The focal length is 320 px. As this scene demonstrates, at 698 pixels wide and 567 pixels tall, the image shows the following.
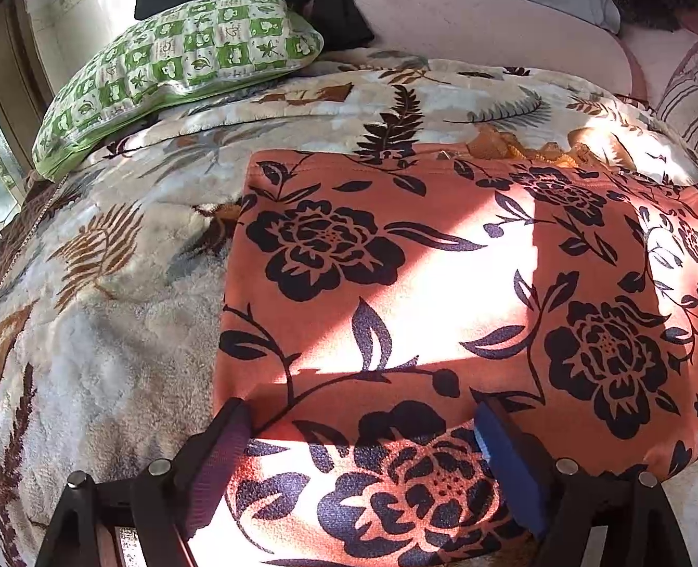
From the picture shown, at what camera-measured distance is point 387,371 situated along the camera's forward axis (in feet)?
0.382

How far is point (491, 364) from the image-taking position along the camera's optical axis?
0.115m

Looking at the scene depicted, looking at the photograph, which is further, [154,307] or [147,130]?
[147,130]

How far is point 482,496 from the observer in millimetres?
85

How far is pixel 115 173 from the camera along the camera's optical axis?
335 mm

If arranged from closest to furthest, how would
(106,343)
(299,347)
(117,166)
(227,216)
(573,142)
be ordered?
(299,347) → (106,343) → (227,216) → (573,142) → (117,166)

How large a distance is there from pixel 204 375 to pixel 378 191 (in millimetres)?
145

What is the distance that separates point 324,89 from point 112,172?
12.47 inches

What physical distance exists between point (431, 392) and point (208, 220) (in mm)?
193

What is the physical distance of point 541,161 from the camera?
226 mm

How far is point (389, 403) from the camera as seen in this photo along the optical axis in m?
0.109

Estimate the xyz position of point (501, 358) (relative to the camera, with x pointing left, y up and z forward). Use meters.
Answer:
(-0.062, -0.029, 0.116)

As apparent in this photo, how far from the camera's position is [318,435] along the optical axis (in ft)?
0.336

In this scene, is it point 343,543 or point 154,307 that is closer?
point 343,543

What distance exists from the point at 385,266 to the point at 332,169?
0.094 m

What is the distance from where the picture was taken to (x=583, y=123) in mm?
340

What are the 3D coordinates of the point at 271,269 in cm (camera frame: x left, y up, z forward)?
(3.6, 0.7, 14.7)

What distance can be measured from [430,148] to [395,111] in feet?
0.374

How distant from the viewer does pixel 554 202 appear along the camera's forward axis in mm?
176

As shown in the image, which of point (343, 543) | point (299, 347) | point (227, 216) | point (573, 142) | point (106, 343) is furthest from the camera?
point (573, 142)

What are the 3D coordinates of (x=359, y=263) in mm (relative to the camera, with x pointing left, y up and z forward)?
(-5, 9, 150)

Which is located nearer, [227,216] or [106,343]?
[106,343]

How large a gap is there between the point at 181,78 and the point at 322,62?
0.774ft
